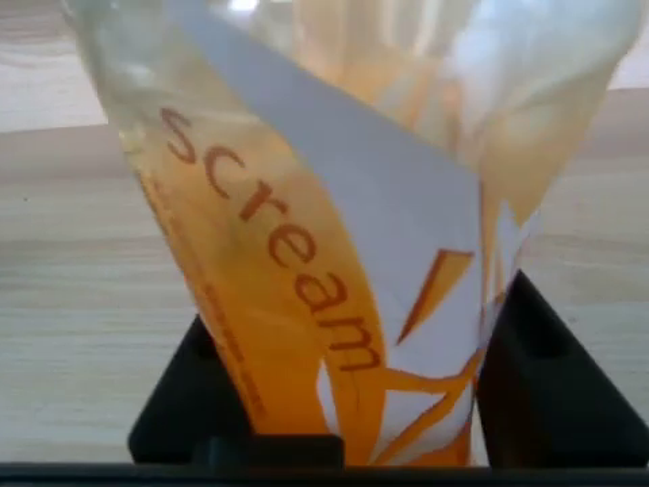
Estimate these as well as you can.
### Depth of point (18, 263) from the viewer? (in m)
0.290 m

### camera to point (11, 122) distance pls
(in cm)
51.2 cm

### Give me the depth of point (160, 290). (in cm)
25.0 cm

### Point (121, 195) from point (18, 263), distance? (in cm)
8.8 cm

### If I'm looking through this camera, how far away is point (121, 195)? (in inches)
13.8 in

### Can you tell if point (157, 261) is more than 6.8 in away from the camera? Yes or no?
Yes

